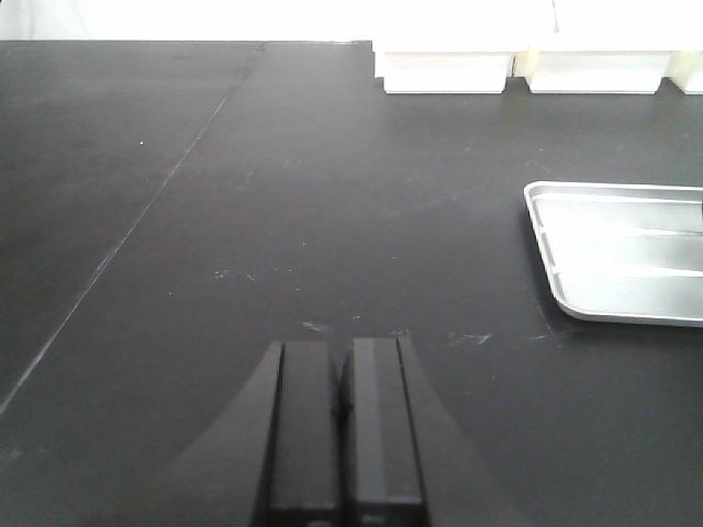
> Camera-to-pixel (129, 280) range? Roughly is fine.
36 centimetres.
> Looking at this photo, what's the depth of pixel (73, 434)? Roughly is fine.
27 centimetres.
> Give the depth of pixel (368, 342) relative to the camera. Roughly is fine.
11 centimetres.
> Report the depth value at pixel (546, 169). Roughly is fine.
47 centimetres.
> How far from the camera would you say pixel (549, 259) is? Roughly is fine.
36 centimetres.
